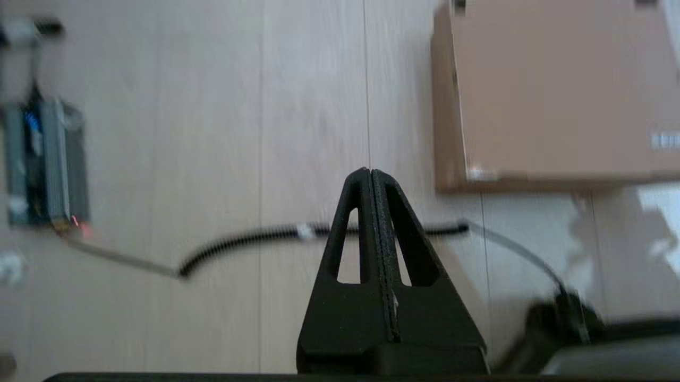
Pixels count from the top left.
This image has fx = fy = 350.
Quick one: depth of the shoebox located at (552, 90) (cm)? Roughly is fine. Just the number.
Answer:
53
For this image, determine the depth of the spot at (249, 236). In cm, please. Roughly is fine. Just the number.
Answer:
66
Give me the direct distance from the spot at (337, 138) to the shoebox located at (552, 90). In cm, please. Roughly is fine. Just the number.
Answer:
37
